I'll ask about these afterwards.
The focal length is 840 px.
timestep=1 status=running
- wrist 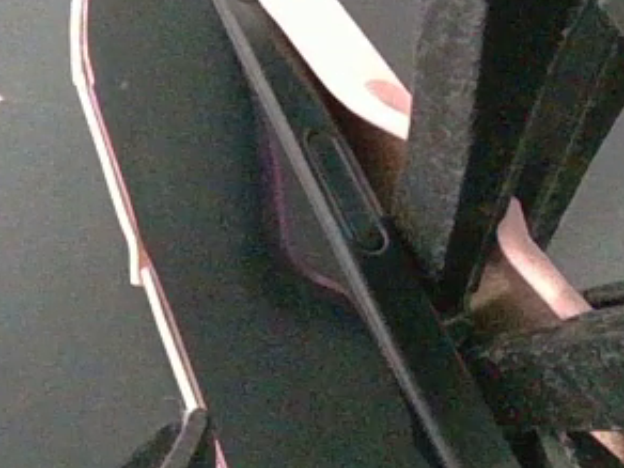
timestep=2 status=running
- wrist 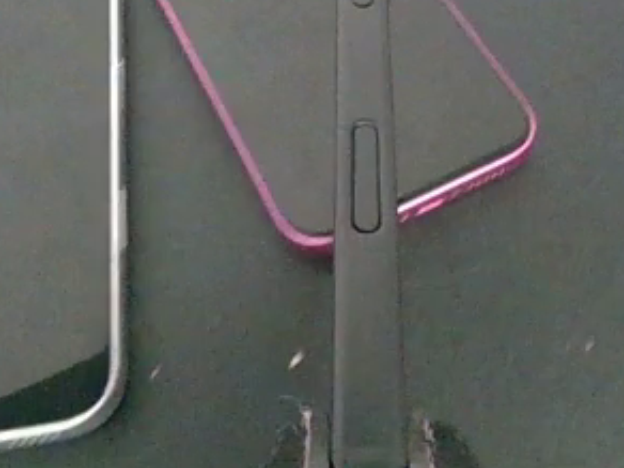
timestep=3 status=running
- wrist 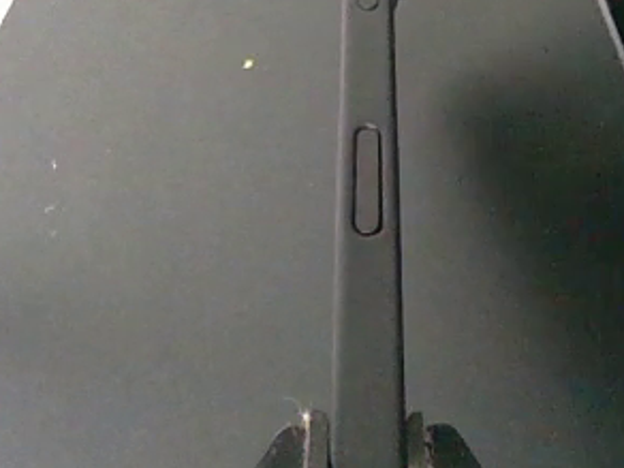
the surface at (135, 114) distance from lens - 35.2cm.
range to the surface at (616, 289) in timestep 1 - 9.4cm.
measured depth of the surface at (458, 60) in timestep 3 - 20.6cm.
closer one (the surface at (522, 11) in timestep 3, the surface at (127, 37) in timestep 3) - The surface at (522, 11) in timestep 3.
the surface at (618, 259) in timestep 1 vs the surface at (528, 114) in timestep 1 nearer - The surface at (528, 114) in timestep 1.
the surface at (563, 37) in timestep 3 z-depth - 18.1cm.
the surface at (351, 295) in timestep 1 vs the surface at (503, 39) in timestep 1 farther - The surface at (351, 295) in timestep 1.
